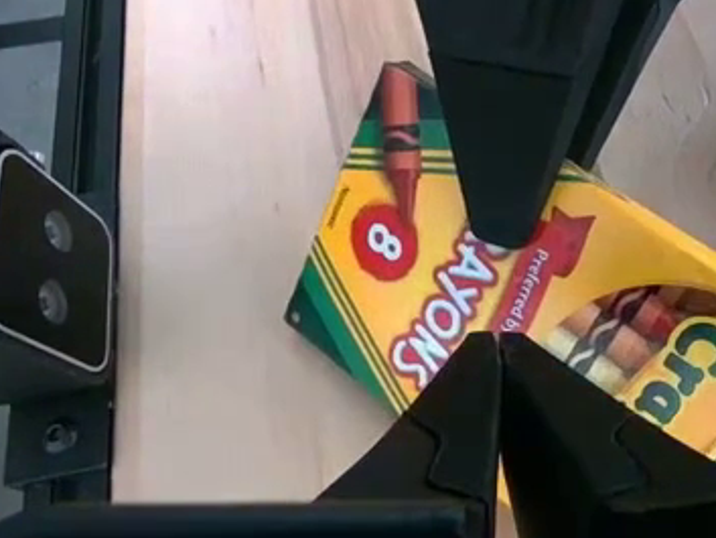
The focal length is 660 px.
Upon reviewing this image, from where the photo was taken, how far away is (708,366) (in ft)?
0.36

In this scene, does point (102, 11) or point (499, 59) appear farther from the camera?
point (102, 11)

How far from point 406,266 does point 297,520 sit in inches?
4.23

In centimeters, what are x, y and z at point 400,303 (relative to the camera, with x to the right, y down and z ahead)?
(1.0, 0.7, 14.4)

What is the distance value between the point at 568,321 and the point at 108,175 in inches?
5.75

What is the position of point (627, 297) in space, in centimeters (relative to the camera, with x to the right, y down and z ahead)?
(4.9, 0.5, 11.7)

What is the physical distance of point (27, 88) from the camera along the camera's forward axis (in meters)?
1.40

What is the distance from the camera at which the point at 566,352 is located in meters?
0.12

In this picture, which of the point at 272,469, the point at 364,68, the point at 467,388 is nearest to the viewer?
the point at 467,388

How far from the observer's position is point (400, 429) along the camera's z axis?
0.241ft

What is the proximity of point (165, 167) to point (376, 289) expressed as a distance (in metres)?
0.09

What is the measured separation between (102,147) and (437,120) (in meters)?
0.12

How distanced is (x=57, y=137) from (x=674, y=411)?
7.58 inches

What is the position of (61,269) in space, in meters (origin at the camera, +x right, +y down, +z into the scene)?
(-0.066, 0.000, 0.161)

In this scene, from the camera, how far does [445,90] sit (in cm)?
11.8

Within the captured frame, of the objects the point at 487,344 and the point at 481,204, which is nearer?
the point at 487,344

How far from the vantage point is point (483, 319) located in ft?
0.44

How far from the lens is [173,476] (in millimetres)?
167

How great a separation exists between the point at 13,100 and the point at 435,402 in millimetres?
1515

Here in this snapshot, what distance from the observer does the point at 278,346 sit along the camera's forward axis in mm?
178

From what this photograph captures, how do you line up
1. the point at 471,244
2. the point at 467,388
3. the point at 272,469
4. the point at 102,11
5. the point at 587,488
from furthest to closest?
the point at 102,11 > the point at 272,469 > the point at 471,244 > the point at 467,388 > the point at 587,488

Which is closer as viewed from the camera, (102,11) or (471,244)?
(471,244)

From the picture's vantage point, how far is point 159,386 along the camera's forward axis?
177 mm
